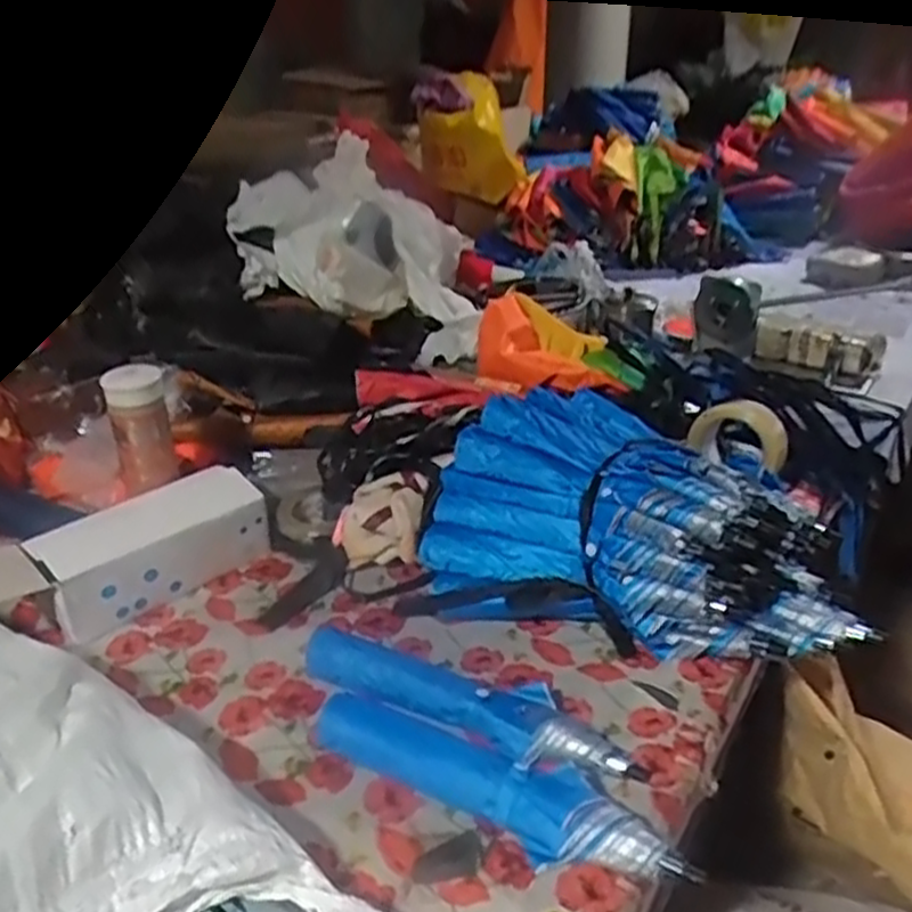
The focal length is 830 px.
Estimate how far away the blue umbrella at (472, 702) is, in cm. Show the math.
Edge pixels: (314, 632), (647, 778)
True size ≈ 33.3 cm
Apparent size = √((647 - 314)² + (778 - 632)²) = 364 px
Distance = focal length · true size / apparent size = 830 · 33.3 / 364 = 75.9 cm
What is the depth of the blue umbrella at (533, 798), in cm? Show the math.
Edge pixels: (315, 727), (702, 877)
True size ≈ 33.9 cm
Apparent size = √((702 - 315)² + (877 - 727)²) = 415 px
Distance = focal length · true size / apparent size = 830 · 33.9 / 415 = 67.8 cm
